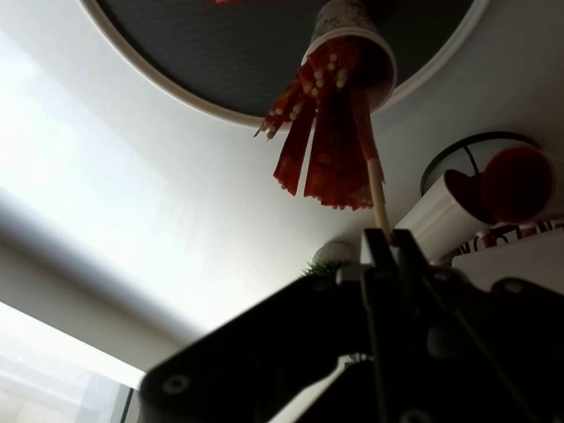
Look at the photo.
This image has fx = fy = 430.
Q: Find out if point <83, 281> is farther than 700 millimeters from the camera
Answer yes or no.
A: yes
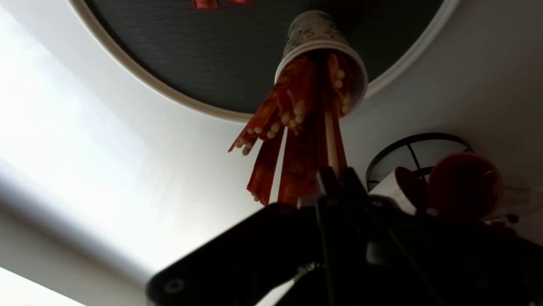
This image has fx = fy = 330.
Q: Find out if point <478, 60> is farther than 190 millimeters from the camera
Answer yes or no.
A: yes
